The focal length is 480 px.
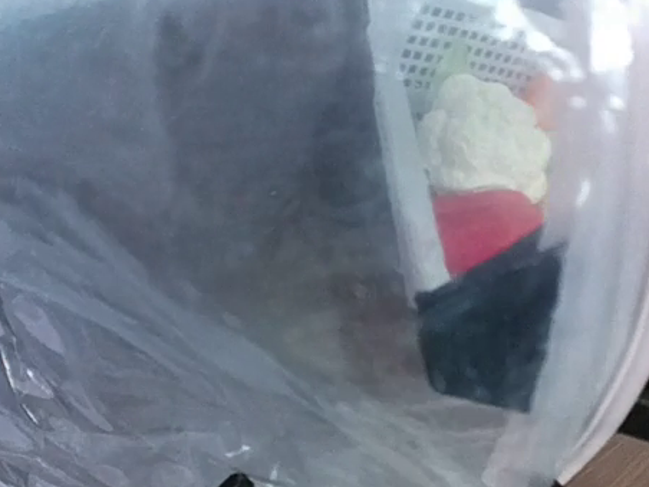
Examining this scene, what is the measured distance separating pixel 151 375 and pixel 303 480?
10.5cm

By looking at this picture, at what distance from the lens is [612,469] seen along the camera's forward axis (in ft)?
1.02

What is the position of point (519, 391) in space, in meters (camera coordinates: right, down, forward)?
(0.031, 0.024, 0.070)

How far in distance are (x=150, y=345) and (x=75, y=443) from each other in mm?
74

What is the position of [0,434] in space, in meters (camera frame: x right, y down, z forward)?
(-0.191, 0.107, 0.224)

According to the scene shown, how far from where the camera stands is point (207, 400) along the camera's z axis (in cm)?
25.9

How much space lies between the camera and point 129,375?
10.05 inches

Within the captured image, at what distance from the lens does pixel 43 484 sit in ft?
0.74

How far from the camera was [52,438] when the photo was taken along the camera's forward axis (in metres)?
0.23

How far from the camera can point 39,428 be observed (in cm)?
23.2

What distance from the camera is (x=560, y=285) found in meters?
0.06

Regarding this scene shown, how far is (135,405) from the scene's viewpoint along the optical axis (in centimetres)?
25.2

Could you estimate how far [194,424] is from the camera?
0.837 feet

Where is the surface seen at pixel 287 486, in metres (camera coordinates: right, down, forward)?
(-0.024, 0.138, 0.254)
